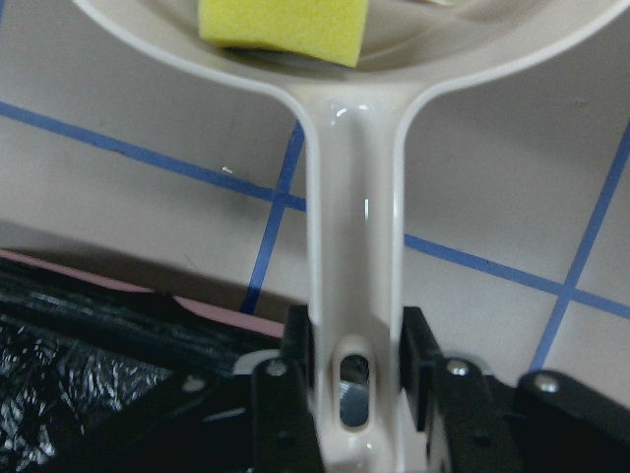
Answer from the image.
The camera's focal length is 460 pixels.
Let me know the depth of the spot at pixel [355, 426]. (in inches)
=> 6.2 in.
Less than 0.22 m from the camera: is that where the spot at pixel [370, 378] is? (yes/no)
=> Yes.
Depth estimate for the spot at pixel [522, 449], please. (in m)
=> 0.105 m.
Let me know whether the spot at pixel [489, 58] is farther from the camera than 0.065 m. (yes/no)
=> Yes.
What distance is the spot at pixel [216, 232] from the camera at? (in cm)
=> 35.7 cm.
